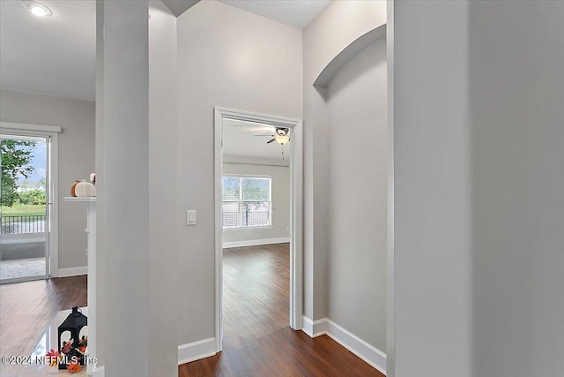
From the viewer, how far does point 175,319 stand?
5.42 ft

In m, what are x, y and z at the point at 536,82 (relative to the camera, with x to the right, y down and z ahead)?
(0.20, -0.08, 0.22)

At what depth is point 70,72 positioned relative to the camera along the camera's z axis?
360 cm

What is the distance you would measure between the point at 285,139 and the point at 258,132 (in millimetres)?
1254

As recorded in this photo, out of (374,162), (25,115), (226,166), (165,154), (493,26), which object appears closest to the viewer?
(493,26)

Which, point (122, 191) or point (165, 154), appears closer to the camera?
point (122, 191)

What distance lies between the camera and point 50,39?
2846mm

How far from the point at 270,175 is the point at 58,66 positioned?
553 centimetres

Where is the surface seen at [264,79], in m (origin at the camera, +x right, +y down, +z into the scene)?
(-0.16, -1.02, 2.56)

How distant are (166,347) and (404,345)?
5.47 ft

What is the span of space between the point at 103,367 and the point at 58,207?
362 cm

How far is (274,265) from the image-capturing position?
216 inches

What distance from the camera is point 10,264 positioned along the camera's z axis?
4.21 metres

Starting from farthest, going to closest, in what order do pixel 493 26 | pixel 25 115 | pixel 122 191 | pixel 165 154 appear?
pixel 25 115, pixel 165 154, pixel 122 191, pixel 493 26

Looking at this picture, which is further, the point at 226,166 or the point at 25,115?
the point at 226,166

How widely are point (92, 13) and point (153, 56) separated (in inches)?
64.6

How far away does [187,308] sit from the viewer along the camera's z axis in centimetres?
216

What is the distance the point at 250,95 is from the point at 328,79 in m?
0.76

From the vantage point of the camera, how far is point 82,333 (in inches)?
91.1

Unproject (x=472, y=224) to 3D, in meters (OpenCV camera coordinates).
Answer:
(0.17, 0.03, 0.24)

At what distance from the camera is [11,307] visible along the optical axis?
10.6 feet

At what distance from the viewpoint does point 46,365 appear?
6.88ft

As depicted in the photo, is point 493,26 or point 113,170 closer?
point 493,26
